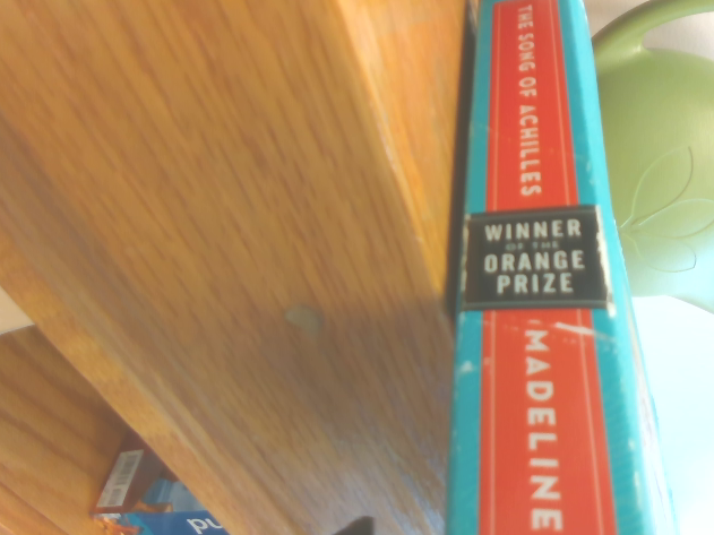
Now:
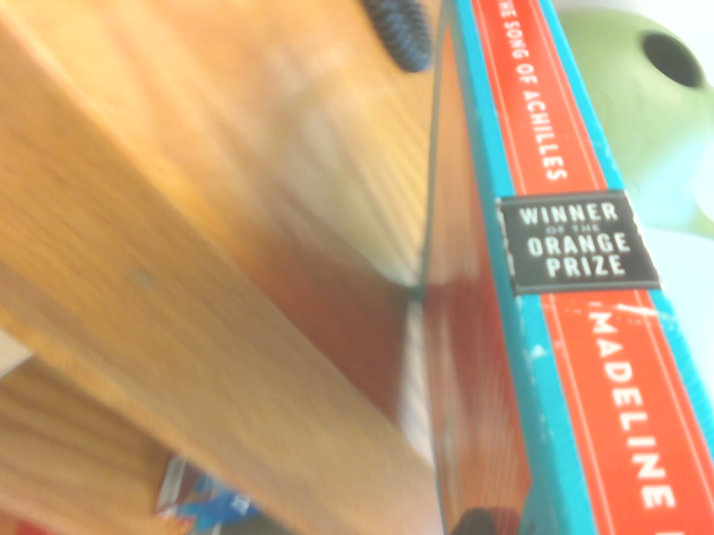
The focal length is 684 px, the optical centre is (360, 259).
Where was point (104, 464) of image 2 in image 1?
[49, 448]
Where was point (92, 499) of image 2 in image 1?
[27, 488]
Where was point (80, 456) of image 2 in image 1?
[24, 435]
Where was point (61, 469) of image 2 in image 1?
out of view
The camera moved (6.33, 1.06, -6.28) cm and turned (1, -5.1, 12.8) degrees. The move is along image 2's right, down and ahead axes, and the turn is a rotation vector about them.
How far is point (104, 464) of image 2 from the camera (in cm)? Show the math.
In image 1: (49, 448)
Lens distortion: small
Without the rotation = (49, 448) rotated by (-1, 5.1, -12.8) degrees = (167, 510)
Shift in x = 167 - 104 = 63 px
Pixels from centre = 167 - 360 = -193 px
Depth = (focal length * move right - pixels from centre * move ahead) / shift = (684 * 6.33 - (-193) * (-6.28)) / 63 = (4329.72 - 1212.04) / 63 = 3117.68 / 63 = 49.5 cm
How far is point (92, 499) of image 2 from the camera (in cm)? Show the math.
In image 1: (27, 488)
Lens distortion: small
Without the rotation = (27, 488) rotated by (-1, 5.1, -12.8) degrees = (155, 553)
Shift in x = 155 - 92 = 63 px
Pixels from centre = 155 - 360 = -205 px
Depth = (focal length * move right - pixels from centre * move ahead) / shift = (684 * 6.33 - (-205) * (-6.28)) / 63 = (4329.72 - 1287.4) / 63 = 3042.32 / 63 = 48.3 cm
